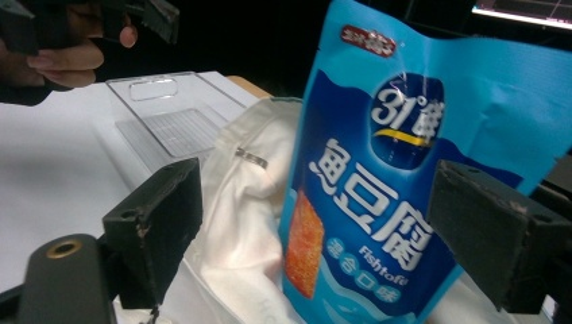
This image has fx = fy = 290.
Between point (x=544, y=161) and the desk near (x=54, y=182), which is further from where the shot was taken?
The desk near (x=54, y=182).
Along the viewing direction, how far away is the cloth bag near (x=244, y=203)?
Around 12.5 in.
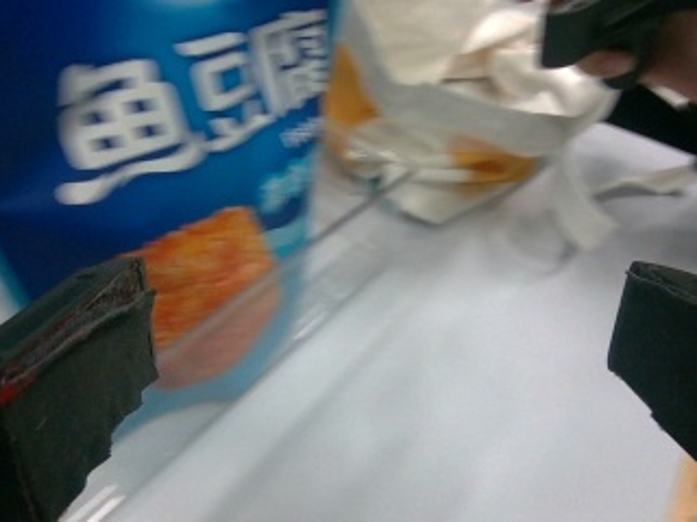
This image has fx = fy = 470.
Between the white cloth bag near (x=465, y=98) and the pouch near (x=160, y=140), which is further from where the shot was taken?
The white cloth bag.
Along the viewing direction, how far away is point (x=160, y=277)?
Around 6.6 in.
